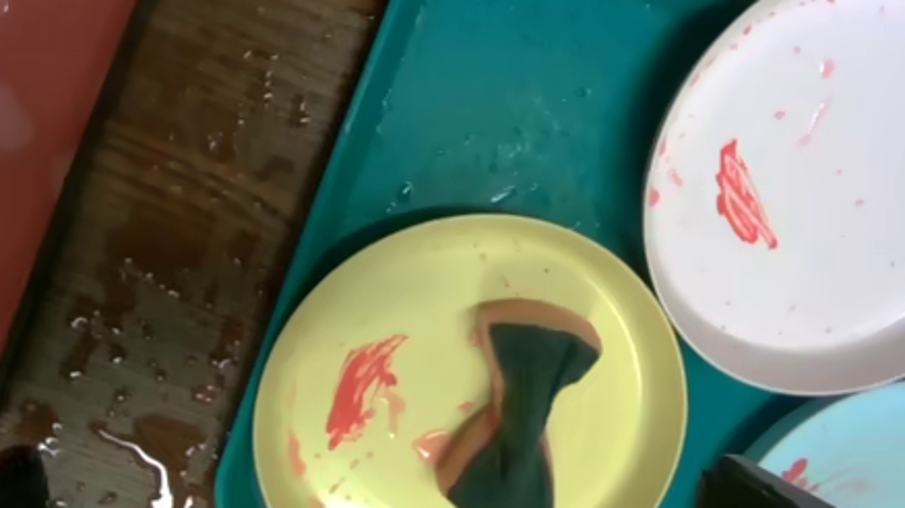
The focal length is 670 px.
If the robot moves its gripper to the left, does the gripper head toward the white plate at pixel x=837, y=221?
No
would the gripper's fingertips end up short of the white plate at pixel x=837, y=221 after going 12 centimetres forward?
Yes
